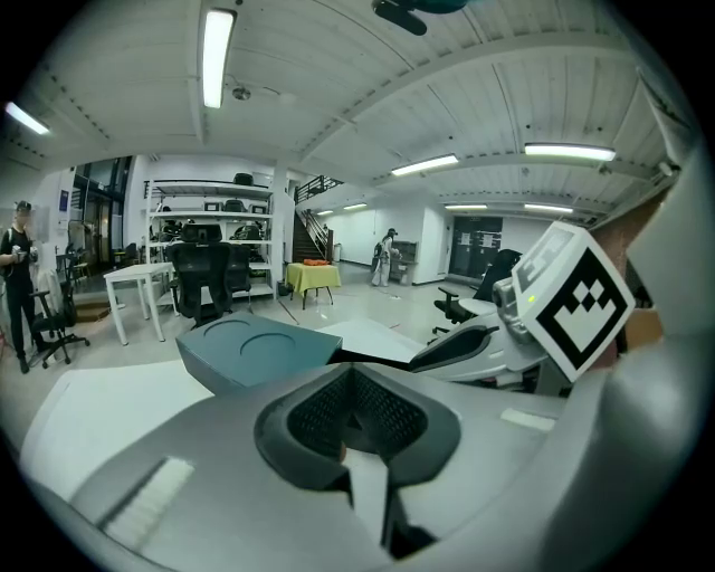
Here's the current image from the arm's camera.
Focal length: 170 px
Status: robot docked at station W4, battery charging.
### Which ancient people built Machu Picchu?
the Inca

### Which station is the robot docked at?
The robot is docked at station W4.

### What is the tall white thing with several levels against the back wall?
a shelving unit

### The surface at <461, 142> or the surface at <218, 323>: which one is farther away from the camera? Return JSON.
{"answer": "surface at <461, 142>"}

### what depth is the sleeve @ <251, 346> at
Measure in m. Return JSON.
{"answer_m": 0.22}

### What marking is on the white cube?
a black and white square marker

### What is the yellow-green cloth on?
a table

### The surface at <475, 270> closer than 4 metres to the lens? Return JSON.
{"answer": false}

